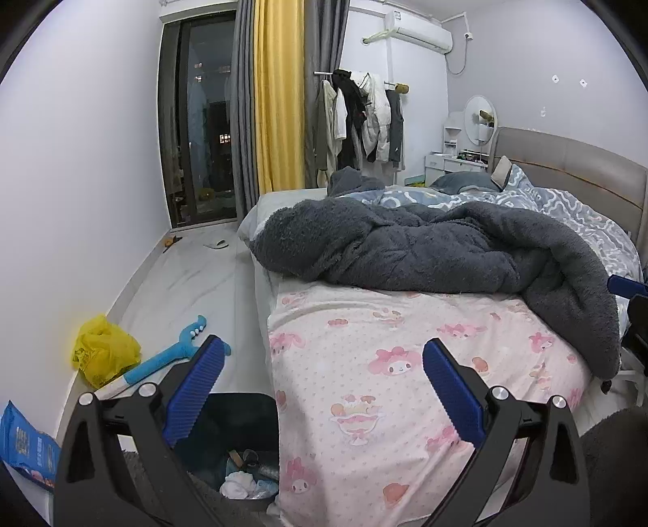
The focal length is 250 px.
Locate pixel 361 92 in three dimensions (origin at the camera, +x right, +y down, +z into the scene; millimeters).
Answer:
(319, -1442, 1648)

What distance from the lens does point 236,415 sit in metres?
0.450

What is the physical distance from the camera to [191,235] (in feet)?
6.857

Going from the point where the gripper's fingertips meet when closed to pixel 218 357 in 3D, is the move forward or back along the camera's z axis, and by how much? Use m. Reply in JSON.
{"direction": "back", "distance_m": 0.028}

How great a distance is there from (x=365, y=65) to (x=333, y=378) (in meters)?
2.641

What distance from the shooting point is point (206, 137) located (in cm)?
196.5

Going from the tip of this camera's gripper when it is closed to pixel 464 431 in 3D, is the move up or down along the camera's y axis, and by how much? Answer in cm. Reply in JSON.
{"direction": "down", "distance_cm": 2.2}

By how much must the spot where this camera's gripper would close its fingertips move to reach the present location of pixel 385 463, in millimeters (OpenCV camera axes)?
(60, 150, 47)

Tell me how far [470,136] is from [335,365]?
270.1 centimetres

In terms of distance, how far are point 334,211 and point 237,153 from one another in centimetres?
170.7

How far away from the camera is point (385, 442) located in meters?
0.197

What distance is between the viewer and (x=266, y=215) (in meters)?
0.951

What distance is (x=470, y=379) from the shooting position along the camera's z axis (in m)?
0.075

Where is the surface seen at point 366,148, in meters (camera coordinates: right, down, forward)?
(0.410, -1.097, 2.073)

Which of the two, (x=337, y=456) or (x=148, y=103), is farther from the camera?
(x=148, y=103)

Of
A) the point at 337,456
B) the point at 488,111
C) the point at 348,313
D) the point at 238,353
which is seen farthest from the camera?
the point at 488,111

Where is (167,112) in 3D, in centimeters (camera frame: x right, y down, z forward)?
(-143.4, -144.9, 164.3)

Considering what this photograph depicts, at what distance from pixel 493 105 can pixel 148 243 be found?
128.63 inches

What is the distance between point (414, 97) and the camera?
202.3 centimetres

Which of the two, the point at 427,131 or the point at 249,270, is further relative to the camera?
the point at 427,131

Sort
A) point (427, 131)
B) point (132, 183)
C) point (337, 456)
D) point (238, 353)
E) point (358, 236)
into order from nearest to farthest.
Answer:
point (337, 456)
point (358, 236)
point (238, 353)
point (132, 183)
point (427, 131)

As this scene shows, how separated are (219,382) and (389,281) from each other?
2.210 ft

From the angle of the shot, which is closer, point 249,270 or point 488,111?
point 249,270

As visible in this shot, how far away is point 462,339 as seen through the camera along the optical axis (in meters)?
0.316

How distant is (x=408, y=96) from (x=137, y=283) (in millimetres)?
2883

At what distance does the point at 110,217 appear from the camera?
101.6cm

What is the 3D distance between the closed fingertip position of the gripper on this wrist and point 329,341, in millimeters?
212
